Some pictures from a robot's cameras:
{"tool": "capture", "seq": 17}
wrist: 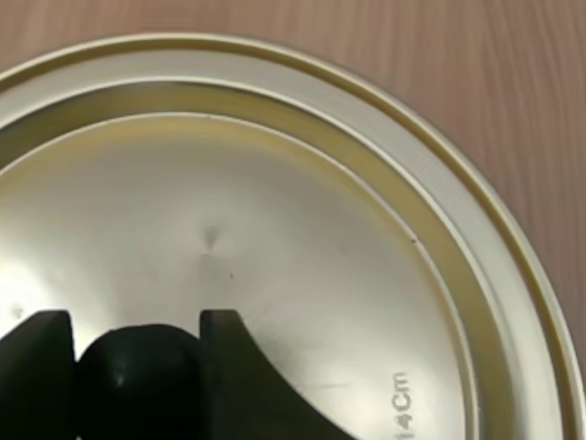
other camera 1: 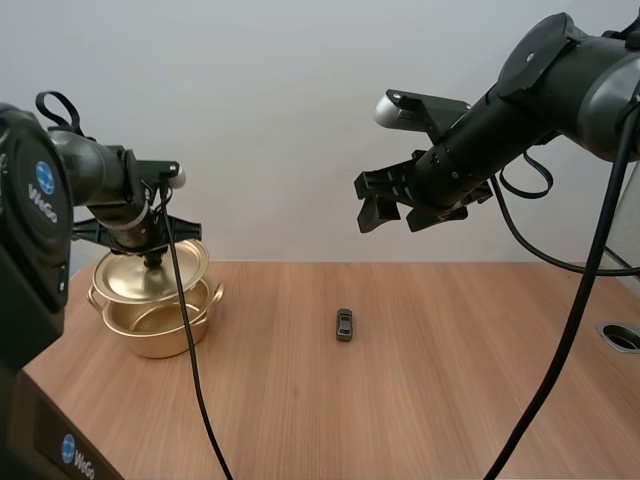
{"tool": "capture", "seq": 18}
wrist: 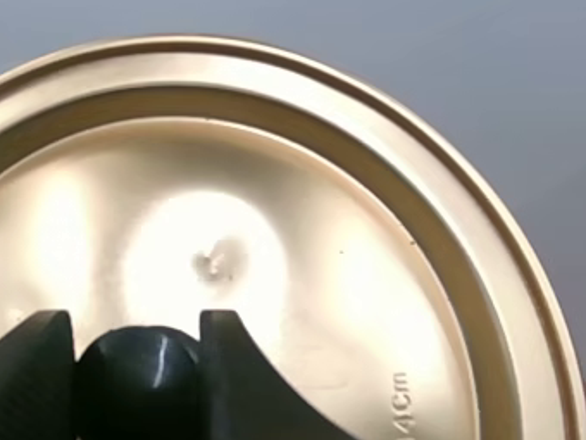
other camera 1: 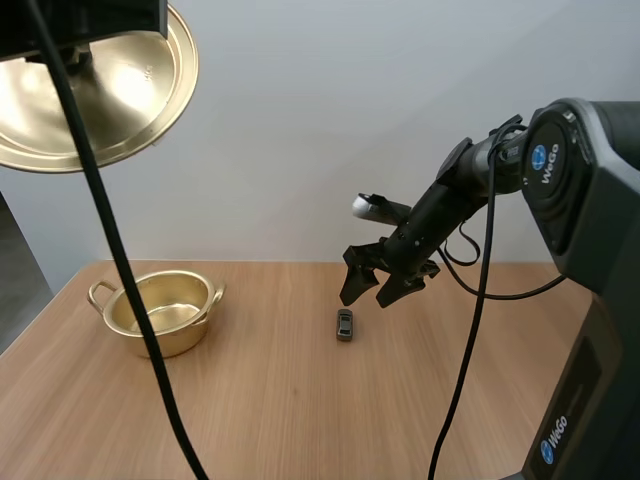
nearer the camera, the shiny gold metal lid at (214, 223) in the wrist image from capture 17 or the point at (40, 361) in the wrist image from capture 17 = the point at (40, 361) in the wrist image from capture 17
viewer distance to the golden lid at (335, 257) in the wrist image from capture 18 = 5.9 inches
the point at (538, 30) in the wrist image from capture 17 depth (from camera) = 10.5 inches
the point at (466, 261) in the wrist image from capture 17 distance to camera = 6.2 inches
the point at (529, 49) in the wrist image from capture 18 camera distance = 19.4 inches
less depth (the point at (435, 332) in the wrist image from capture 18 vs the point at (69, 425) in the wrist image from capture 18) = the point at (69, 425) in the wrist image from capture 18
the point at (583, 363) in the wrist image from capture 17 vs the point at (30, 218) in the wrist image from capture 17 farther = the point at (583, 363) in the wrist image from capture 17
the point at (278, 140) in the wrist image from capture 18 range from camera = 6.2 inches
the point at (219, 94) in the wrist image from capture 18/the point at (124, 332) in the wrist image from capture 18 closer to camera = the point at (124, 332) in the wrist image from capture 18
